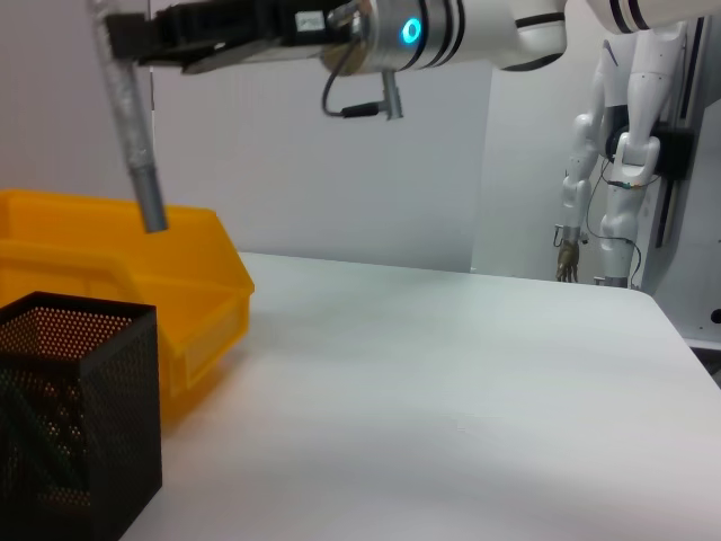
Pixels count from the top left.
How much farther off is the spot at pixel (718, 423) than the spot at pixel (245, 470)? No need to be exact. 86 mm.
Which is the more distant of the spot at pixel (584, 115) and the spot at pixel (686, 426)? Farther: the spot at pixel (584, 115)
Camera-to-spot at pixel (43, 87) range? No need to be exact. The camera is 680 mm from the spot at pixel (43, 87).
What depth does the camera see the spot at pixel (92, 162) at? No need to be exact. I'd estimate 713 mm.
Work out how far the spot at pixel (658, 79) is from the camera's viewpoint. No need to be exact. I'd estimate 1725 mm.
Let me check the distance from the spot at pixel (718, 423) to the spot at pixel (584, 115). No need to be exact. Looks like 1909 mm.
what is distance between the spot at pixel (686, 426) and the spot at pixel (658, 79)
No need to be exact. It comes to 1465 mm.
